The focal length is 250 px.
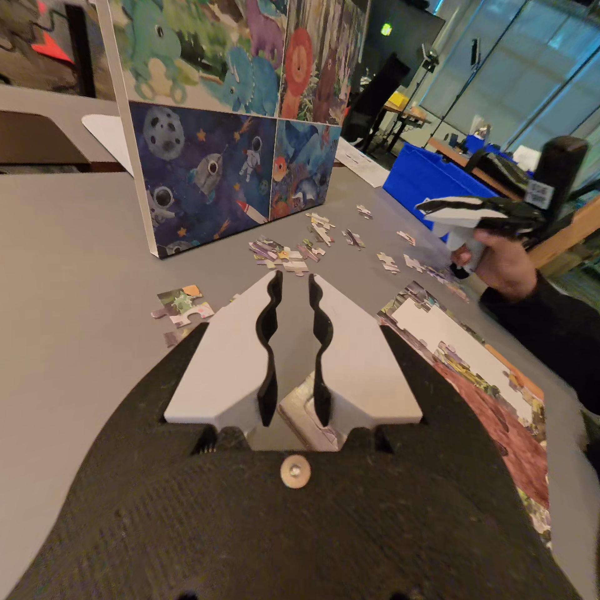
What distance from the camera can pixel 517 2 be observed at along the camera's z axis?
165.92 inches

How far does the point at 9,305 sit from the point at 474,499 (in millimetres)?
238

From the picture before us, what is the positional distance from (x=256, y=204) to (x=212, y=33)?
139 millimetres

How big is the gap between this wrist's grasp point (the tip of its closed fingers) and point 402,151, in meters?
0.579

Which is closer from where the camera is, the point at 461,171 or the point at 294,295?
the point at 294,295

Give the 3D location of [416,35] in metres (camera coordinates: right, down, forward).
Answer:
(1.955, -4.455, 4.239)

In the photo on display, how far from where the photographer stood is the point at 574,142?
291 millimetres

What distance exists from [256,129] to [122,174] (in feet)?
0.512

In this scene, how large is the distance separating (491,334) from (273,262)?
1.122ft

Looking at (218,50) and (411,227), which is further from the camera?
(411,227)

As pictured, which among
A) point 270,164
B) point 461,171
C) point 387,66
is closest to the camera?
point 270,164

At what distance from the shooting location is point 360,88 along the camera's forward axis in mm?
2566

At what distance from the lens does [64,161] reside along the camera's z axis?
0.825ft

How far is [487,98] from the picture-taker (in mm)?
4846

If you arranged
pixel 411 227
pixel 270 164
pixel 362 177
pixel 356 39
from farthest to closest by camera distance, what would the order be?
1. pixel 362 177
2. pixel 411 227
3. pixel 356 39
4. pixel 270 164

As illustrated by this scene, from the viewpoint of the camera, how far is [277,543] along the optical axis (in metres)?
0.041

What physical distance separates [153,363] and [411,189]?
2.053 feet

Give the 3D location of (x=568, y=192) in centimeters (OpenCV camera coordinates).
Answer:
(34.3, -13.7, 32.2)

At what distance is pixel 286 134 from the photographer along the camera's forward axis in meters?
0.281

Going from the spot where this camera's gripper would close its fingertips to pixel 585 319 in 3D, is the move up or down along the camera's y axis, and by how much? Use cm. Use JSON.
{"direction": "down", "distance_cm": 4.2}

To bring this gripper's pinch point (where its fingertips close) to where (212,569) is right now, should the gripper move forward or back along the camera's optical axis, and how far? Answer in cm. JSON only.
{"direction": "back", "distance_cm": 11.4}

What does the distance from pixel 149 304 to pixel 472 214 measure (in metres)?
0.381

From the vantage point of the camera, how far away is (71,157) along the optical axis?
0.258 m

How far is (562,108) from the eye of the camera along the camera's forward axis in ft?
14.529

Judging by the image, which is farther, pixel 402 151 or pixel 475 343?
pixel 402 151

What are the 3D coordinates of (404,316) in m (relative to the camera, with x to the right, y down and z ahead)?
(0.130, 0.020, 0.314)

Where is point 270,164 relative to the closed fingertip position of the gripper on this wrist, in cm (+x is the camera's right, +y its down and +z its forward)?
(-3.3, -13.7, 12.9)
